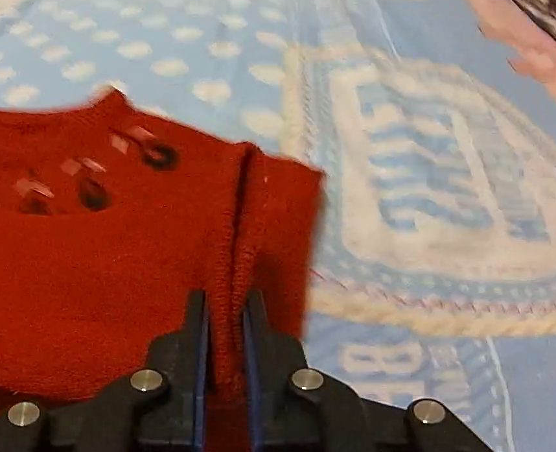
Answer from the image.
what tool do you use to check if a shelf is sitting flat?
a spirit level

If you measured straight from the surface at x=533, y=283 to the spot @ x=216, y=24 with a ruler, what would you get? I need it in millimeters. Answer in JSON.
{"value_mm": 386}

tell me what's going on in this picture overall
a black gripper with round silver screws is holding a fold of a red piece of clothing. the clothing is lying on a light blue patterned cloth with pale dots and some lettering. the picture is a bit blurry.

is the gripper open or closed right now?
it's mostly closed, with a fold of red cloth pinched between its fingers.

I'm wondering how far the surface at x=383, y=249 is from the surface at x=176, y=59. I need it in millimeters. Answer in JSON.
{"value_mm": 246}

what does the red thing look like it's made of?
it looks like it's made of soft fabric.

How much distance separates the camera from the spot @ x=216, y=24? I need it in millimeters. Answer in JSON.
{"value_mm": 388}

